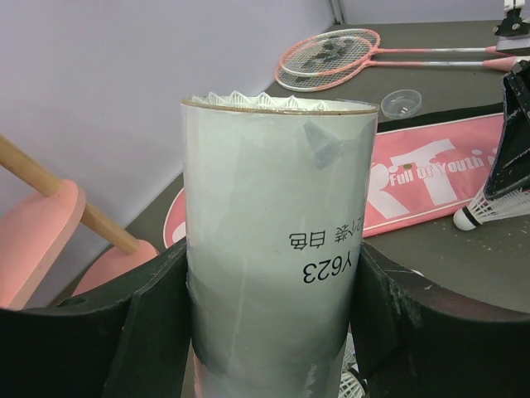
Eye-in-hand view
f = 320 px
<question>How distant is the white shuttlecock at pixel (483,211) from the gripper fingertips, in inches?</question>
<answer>I estimate 12.5in.</answer>
